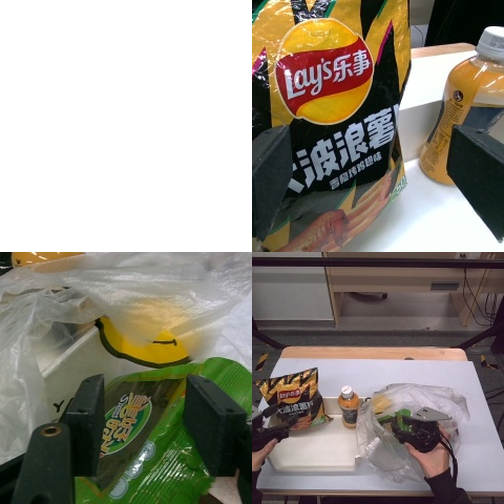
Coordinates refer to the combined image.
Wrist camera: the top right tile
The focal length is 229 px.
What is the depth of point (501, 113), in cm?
20.0
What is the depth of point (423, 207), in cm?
24.1
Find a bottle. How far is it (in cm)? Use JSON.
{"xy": [473, 99], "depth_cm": 19.7}
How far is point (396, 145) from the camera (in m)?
0.178
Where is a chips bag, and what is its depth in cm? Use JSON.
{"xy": [282, 79], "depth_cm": 11.0}
